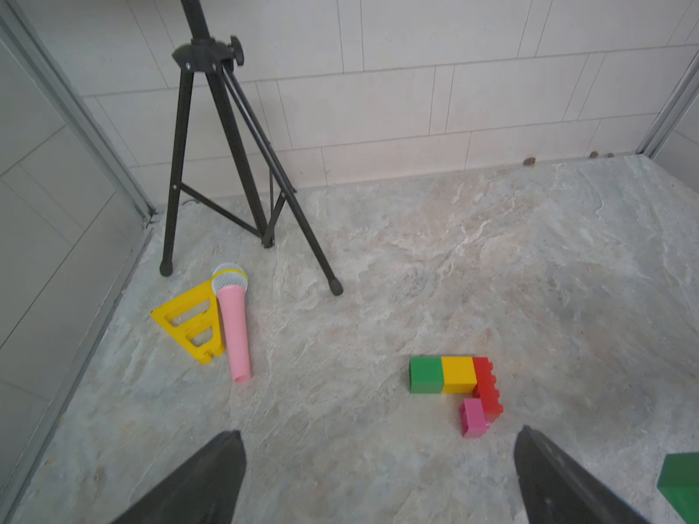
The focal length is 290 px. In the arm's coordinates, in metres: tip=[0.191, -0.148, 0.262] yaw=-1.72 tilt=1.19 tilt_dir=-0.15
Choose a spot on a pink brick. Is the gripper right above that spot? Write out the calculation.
Pink brick: at (472, 413)
Spot straight below the gripper: (380, 513)
Gap right in the image ≈ 0.100 m
Gap up in the image ≈ 0.078 m
Image right, in the arm's axes = (cos(yaw), sin(yaw)) = (cos(-1.72), sin(-1.72)) = (-0.149, -0.989)
Image up, in the arm's axes = (-sin(yaw), cos(yaw)) = (0.989, -0.149)
Move = gap right × image right + gap up × image up = 0.100 × (-0.149, -0.989) + 0.078 × (0.989, -0.149) = (0.062, -0.111) m
Target = tip + move = (0.191, -0.148) + (0.062, -0.111) = (0.253, -0.259) m
Length of the move = √(0.062² + (-0.111)²) = 0.127 m
Lined up (within 0.02 m)? 0.127 ≥ 0.02, so no
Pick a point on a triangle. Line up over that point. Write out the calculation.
Triangle: at (195, 326)
Spot straight below the gripper: (380, 513)
Gap right in the image ≈ -0.259 m
Gap up in the image ≈ 0.198 m
Image right, in the arm's axes = (cos(yaw), sin(yaw)) = (cos(-1.72), sin(-1.72)) = (-0.149, -0.989)
Image up, in the arm's axes = (-sin(yaw), cos(yaw)) = (0.989, -0.149)
Move = gap right × image right + gap up × image up = -0.259 × (-0.149, -0.989) + 0.198 × (0.989, -0.149) = (0.234, 0.227) m
Target = tip + move = (0.191, -0.148) + (0.234, 0.227) = (0.425, 0.079) m
Length of the move = √(0.234² + 0.227²) = 0.326 m
Lined up to begin with (within 0.02 m)? 0.326 ≥ 0.02, so no
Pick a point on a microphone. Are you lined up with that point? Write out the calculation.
Microphone: at (230, 280)
Spot straight below the gripper: (380, 513)
Gap right in the image ≈ -0.219 m
Gap up in the image ≈ 0.253 m
Image right, in the arm's axes = (cos(yaw), sin(yaw)) = (cos(-1.72), sin(-1.72)) = (-0.149, -0.989)
Image up, in the arm's axes = (-sin(yaw), cos(yaw)) = (0.989, -0.149)
Move = gap right × image right + gap up × image up = -0.219 × (-0.149, -0.989) + 0.253 × (0.989, -0.149) = (0.283, 0.179) m
Target = tip + move = (0.191, -0.148) + (0.283, 0.179) = (0.474, 0.031) m
Length of the move = √(0.283² + 0.179²) = 0.335 m
Lined up (within 0.02 m)? 0.335 ≥ 0.02, so no
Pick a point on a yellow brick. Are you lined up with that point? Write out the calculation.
Yellow brick: at (457, 366)
Spot straight below the gripper: (380, 513)
Gap right in the image ≈ 0.092 m
Gap up in the image ≈ 0.127 m
Image right, in the arm's axes = (cos(yaw), sin(yaw)) = (cos(-1.72), sin(-1.72)) = (-0.149, -0.989)
Image up, in the arm's axes = (-sin(yaw), cos(yaw)) = (0.989, -0.149)
Move = gap right × image right + gap up × image up = 0.092 × (-0.149, -0.989) + 0.127 × (0.989, -0.149) = (0.112, -0.110) m
Target = tip + move = (0.191, -0.148) + (0.112, -0.110) = (0.303, -0.258) m
Length of the move = √(0.112² + (-0.110)²) = 0.157 m
Lined up (within 0.02 m)? 0.157 ≥ 0.02, so no
